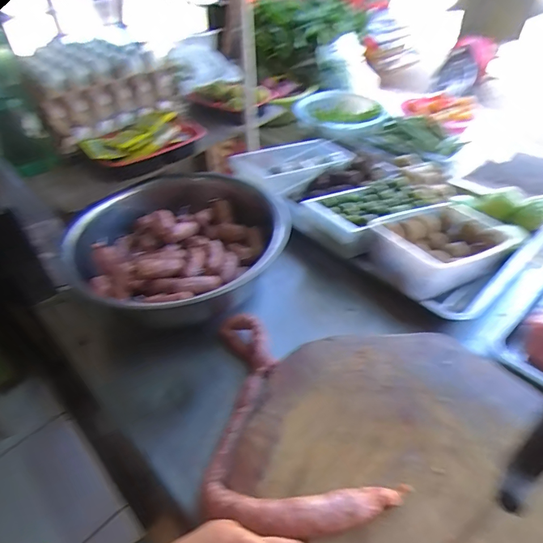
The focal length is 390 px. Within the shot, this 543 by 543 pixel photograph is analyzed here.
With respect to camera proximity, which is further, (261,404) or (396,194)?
(396,194)

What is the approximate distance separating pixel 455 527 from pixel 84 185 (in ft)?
2.525

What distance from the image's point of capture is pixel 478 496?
382 mm

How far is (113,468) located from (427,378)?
943mm

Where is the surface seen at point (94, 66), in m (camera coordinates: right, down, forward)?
(-0.364, -0.422, 0.796)

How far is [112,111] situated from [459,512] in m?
0.923

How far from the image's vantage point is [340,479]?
15.73 inches

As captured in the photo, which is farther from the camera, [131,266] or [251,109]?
[251,109]

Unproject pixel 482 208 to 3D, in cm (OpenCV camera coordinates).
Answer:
(44.7, -13.4, 82.1)

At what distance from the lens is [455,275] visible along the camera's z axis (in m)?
0.625

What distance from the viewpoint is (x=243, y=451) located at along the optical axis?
1.370 ft

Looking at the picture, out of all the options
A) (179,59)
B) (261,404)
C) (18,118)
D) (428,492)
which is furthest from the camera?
(179,59)

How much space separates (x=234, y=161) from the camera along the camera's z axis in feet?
2.875

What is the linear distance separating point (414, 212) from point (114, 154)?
581 millimetres

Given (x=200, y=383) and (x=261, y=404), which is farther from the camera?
(x=200, y=383)

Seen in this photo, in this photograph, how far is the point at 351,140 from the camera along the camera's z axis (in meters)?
1.055

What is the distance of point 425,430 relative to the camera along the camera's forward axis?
43.3cm

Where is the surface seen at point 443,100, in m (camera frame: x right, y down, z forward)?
(0.515, -0.512, 1.161)

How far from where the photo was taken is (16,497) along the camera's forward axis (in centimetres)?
106.8

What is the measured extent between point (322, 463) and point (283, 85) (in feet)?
3.622

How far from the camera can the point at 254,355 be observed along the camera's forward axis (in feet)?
1.912

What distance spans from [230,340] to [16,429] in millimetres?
1094

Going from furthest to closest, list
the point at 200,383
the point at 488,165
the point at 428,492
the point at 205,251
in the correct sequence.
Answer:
the point at 488,165
the point at 205,251
the point at 200,383
the point at 428,492
